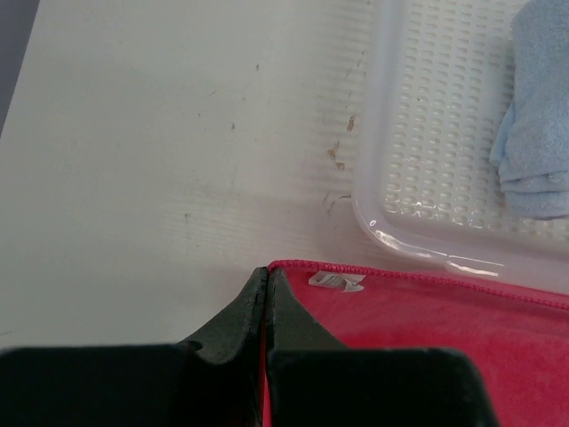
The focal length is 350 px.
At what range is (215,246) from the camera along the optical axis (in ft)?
0.97

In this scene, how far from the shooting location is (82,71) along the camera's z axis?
1.032 feet

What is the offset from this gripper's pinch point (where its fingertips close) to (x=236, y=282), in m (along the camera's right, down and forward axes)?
(-0.037, 0.031, 0.145)

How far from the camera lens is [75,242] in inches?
11.55

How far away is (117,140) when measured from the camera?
0.31 metres

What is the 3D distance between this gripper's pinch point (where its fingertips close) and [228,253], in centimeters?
15.4

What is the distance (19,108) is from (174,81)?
0.14m

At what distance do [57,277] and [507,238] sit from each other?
15.31 inches

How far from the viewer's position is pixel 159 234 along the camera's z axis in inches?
11.67

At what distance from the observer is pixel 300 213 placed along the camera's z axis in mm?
303

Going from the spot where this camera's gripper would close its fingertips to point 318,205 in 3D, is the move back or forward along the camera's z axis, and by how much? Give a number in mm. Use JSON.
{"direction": "forward", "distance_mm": 156}

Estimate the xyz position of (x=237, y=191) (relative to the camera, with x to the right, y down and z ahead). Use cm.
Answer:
(-4.6, -2.2, 30.4)

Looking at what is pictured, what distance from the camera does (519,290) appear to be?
0.945ft

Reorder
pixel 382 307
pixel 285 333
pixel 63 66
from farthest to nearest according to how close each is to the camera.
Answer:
1. pixel 63 66
2. pixel 382 307
3. pixel 285 333

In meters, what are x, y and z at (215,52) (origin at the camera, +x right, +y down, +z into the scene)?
(-0.070, -0.153, 0.321)

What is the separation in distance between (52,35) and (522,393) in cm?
50.6

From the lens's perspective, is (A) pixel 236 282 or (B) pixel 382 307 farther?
(A) pixel 236 282

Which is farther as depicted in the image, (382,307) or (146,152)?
(146,152)

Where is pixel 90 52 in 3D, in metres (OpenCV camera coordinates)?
(-0.185, -0.152, 0.317)

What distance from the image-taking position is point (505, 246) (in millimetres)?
303

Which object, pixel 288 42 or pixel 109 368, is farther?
pixel 288 42

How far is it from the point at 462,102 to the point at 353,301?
210 mm

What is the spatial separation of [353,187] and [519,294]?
6.46 inches

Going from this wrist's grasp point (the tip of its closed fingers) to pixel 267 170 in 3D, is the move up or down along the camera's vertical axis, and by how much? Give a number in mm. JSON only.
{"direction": "up", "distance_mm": 65}

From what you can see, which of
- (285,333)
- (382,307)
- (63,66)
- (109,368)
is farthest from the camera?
(63,66)

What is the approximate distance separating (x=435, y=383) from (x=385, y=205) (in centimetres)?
28.2

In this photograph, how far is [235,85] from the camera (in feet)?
1.04
